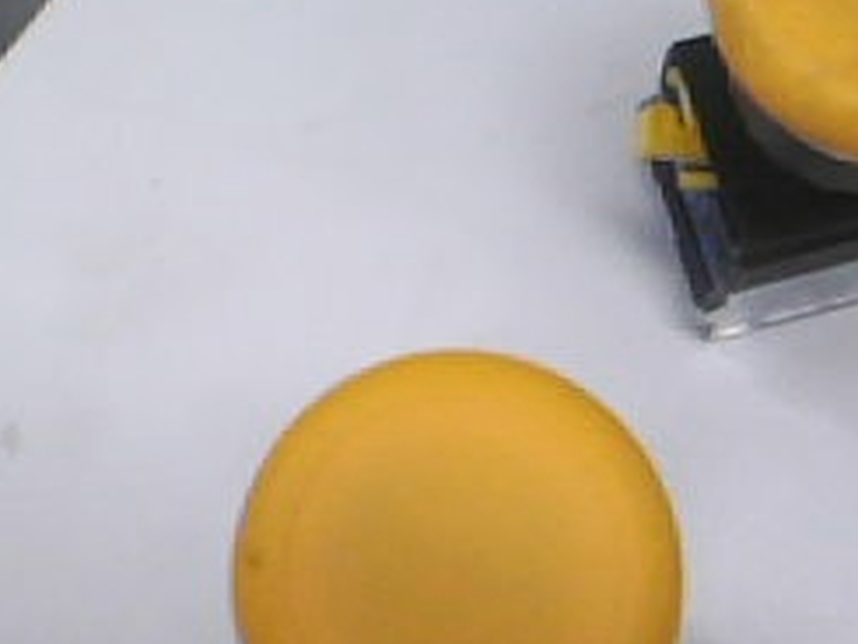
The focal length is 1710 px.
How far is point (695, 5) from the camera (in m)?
0.241
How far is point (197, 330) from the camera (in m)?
0.228
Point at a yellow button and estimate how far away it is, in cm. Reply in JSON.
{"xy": [460, 547], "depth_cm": 14.3}
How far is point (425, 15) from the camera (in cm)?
24.1
